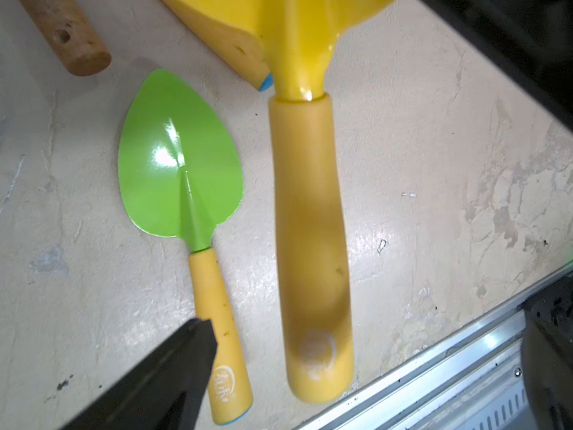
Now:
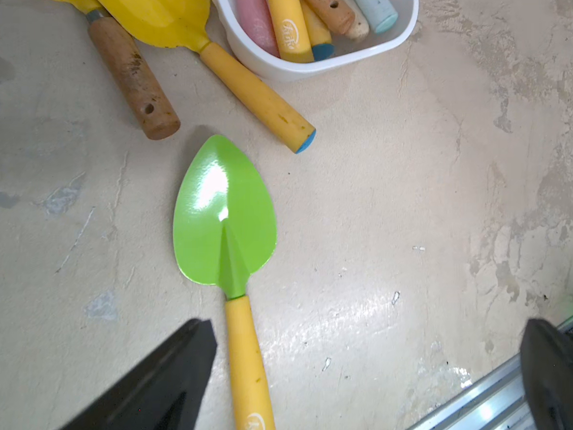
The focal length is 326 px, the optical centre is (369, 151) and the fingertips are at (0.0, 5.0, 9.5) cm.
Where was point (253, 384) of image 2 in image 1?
[221, 337]
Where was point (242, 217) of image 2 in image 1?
[201, 165]
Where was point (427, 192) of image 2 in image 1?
[419, 134]
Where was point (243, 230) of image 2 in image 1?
[204, 180]
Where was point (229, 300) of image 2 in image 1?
[193, 253]
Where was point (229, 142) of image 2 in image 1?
[178, 78]
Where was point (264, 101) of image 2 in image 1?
[215, 28]
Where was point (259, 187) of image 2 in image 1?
[220, 131]
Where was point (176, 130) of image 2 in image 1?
[108, 64]
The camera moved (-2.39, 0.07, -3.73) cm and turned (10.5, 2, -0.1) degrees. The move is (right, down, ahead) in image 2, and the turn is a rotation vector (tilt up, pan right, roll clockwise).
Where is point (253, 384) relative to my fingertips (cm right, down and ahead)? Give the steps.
In image 1: (221, 337)
Lens distortion: small
Corrected for the turn = (221, 337) rotated by (-10.5, -2, 0.1) degrees = (185, 431)
Disparity in x = 185 − 253 = -68 px
Pixels from centre = 185 − 369 = -184 px
Depth = (focal length × move right − pixels from centre × move ahead) / disparity = (326 × (-2.39) − (-184) × (-3.73)) / (-68) = (-779.14 − 686.32) / (-68) = -1465.46 / (-68) = 21.6 cm
Right of the camera ≈ -7.6 cm
Down from the camera ≈ 14.6 cm
From the fingertips = (right, down, depth) − fingertips = (-7.6, 14.6, 21.6) − (0.0, 5.0, 9.5) = (-7.6, 9.6, 12.1) cm
Between the fingers? no
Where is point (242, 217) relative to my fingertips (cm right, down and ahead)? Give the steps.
In image 1: (201, 165)
Lens distortion: small
Corrected for the turn = (201, 165) rotated by (-10.5, -2, 0.1) degrees = (182, 227)
Disparity in x = 182 − 242 = -60 px
Pixels from centre = 182 − 369 = -187 px
Depth = (focal length × move right − pixels from centre × move ahead) / disparity = (326 × (-2.39) − (-187) × (-3.73)) / (-60) = (-779.14 − 697.51) / (-60) = -1476.65 / (-60) = 24.6 cm
Right of the camera ≈ -9.6 cm
Down from the camera ≈ 4.7 cm
From the fingertips = (right, down, depth) − fingertips = (-9.6, 4.7, 24.6) − (0.0, 5.0, 9.5) = (-9.6, -0.3, 15.1) cm
Between the fingers? no
